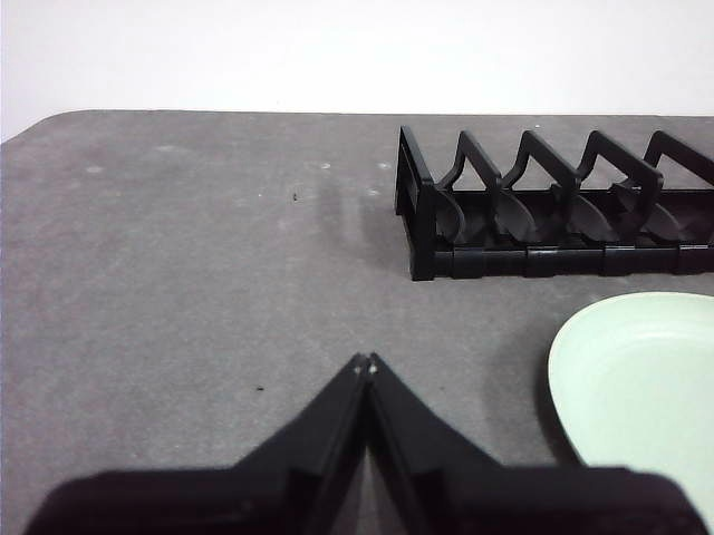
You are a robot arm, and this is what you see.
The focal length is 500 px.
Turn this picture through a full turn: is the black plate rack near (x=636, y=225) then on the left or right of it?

right

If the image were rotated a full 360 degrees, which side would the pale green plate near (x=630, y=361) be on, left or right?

right

